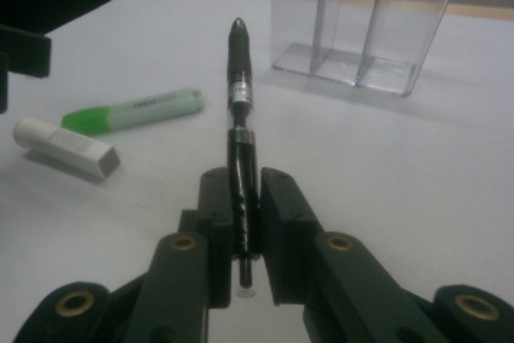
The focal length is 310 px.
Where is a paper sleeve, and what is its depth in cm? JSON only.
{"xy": [66, 147], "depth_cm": 22.5}
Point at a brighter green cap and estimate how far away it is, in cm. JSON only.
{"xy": [86, 120], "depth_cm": 25.8}
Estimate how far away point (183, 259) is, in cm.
6.2
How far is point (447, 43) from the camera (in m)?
0.309
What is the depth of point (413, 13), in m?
0.215
